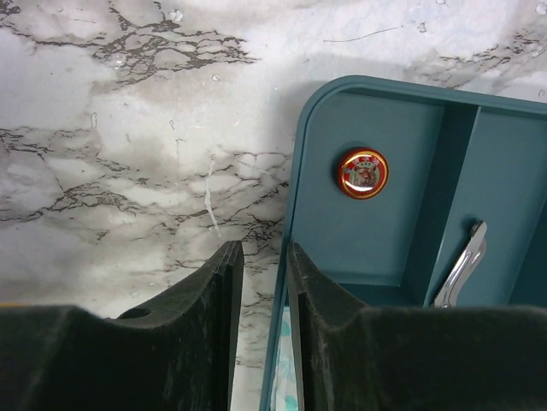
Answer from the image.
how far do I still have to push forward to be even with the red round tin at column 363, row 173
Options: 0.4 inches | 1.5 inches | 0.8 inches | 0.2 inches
1.5 inches
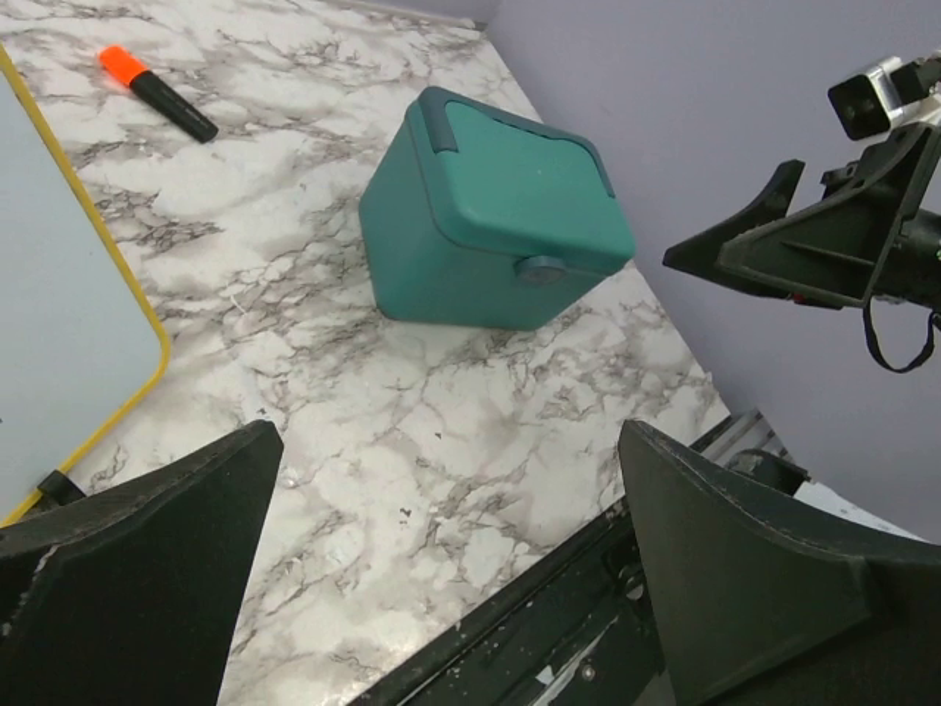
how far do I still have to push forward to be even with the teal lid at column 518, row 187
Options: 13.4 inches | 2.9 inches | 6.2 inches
13.4 inches
